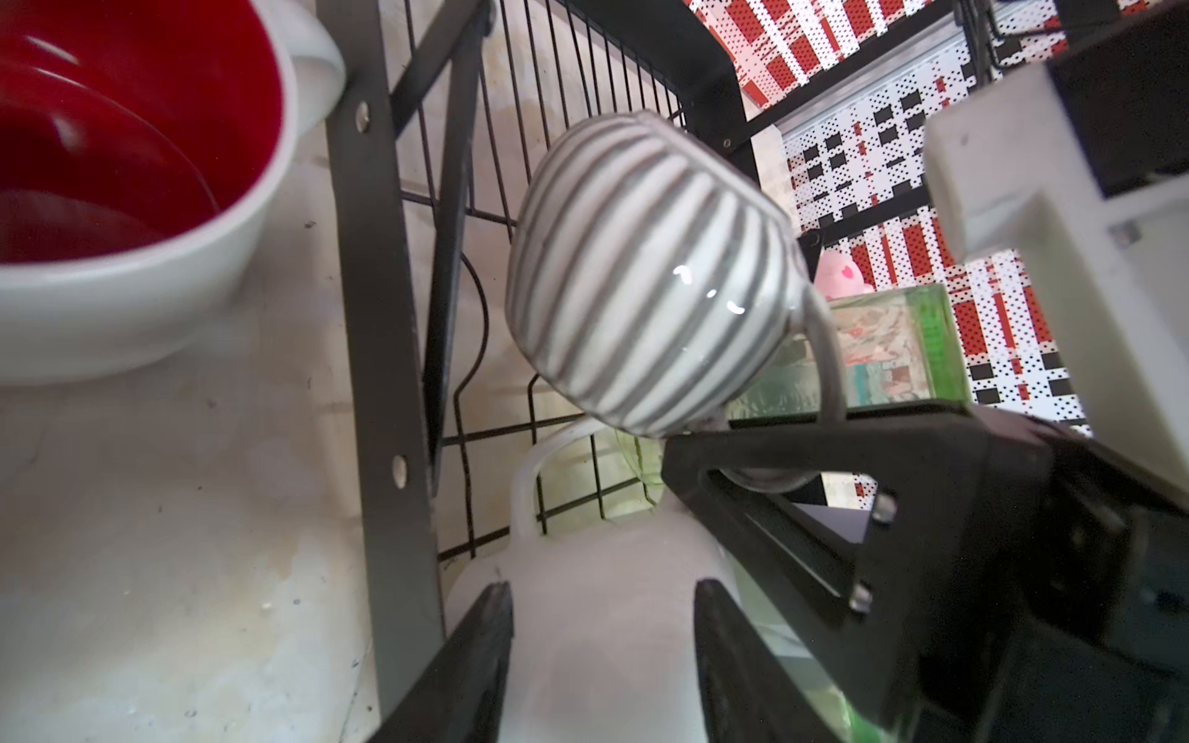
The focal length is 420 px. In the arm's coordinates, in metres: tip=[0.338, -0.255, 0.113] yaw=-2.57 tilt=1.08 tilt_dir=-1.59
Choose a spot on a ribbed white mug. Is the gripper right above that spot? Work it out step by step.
Ribbed white mug: pixel (662, 290)
Where the gripper would land: (415, 575)
Offset right in the image ≈ 0.002 m
Offset up in the image ≈ 0.069 m
Image right, in the arm's axes = (cos(yaw), sin(yaw)) = (cos(-2.57), sin(-2.57)) = (-0.841, -0.541)
Image up, in the arm's axes = (-sin(yaw), cos(yaw)) = (0.541, -0.841)
Move = offset right × image right + offset up × image up = 0.002 × (-0.841, -0.541) + 0.069 × (0.541, -0.841) = (0.036, -0.059) m
Target = tip + move = (0.338, -0.255) + (0.036, -0.059) = (0.374, -0.314) m
Length of the move = √(0.036² + (-0.059)²) = 0.069 m
Lined up (within 0.02 m)? 0.069 ≥ 0.02, so no
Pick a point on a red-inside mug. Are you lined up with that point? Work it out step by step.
Red-inside mug: pixel (163, 99)
Where the gripper would land: (415, 575)
Offset right in the image ≈ -0.100 m
Offset up in the image ≈ 0.117 m
Image right, in the arm's axes = (cos(yaw), sin(yaw)) = (cos(-2.57), sin(-2.57)) = (-0.841, -0.541)
Image up, in the arm's axes = (-sin(yaw), cos(yaw)) = (0.541, -0.841)
Move = offset right × image right + offset up × image up = -0.100 × (-0.841, -0.541) + 0.117 × (0.541, -0.841) = (0.147, -0.044) m
Target = tip + move = (0.338, -0.255) + (0.147, -0.044) = (0.485, -0.299) m
Length of the move = √(0.147² + (-0.044)²) = 0.153 m
Lined up (within 0.02 m)? 0.153 ≥ 0.02, so no
